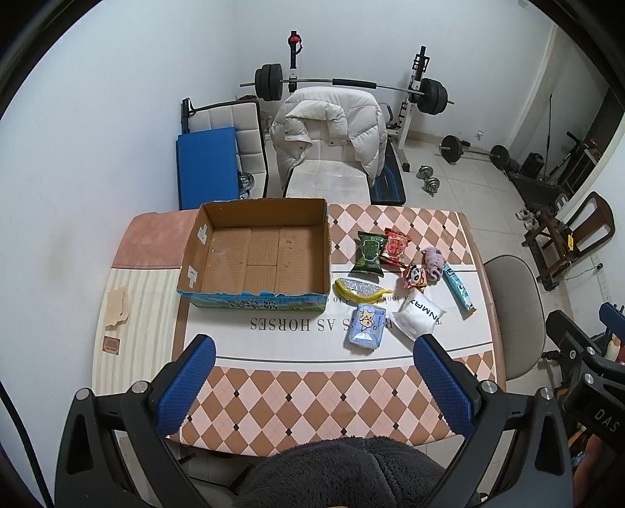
Is the counter at (313, 395) nearer the camera than the surface at (481, 144), or is it the reverse?
(1) the counter at (313, 395) (2) the surface at (481, 144)
1
In terms of distance from the camera, does the surface at (384, 181) exceed the empty cardboard box at (256, 254)?
(1) No (2) Yes
2
Compare the depth of the surface at (363, 372) and the surface at (441, 255). Which is farther?
(1) the surface at (441, 255) (2) the surface at (363, 372)
1
Is the surface at (430, 171) nearer to the camera than the surface at (374, 409), or the other way round?
(1) the surface at (374, 409) (2) the surface at (430, 171)
1
